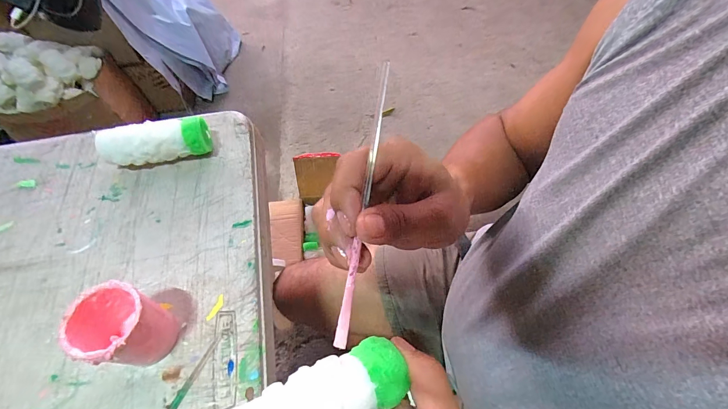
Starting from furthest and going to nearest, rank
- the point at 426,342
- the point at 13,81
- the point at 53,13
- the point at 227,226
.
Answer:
1. the point at 13,81
2. the point at 53,13
3. the point at 426,342
4. the point at 227,226

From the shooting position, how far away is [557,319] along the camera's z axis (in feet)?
0.81

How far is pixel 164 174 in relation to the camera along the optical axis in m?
0.38

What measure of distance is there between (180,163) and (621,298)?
421 mm

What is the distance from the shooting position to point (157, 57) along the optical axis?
138.8cm

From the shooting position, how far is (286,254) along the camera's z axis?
34.30 inches

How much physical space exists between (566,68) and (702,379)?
25.3 centimetres

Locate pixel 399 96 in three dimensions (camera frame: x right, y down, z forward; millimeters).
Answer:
(165, -500, 1552)

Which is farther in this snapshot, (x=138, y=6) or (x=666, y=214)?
(x=138, y=6)

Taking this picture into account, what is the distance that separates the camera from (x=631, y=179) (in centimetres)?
19.9

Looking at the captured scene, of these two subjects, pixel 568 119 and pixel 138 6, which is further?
pixel 138 6

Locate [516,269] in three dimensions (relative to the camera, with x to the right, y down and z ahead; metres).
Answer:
(0.128, 0.055, 0.282)

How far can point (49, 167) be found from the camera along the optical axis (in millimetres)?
383

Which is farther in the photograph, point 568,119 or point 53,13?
point 53,13

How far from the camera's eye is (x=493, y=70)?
5.440ft

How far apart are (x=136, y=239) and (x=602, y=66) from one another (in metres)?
0.43

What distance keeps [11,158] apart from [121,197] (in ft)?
0.54

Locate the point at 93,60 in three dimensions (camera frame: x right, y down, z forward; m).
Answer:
(-0.969, -0.519, 1.207)

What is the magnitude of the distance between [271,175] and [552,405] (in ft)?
4.06

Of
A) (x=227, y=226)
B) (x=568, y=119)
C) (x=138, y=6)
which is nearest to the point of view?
(x=568, y=119)

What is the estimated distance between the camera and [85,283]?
0.30m

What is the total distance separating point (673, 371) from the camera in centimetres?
17.9

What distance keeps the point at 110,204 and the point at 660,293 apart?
0.47 m
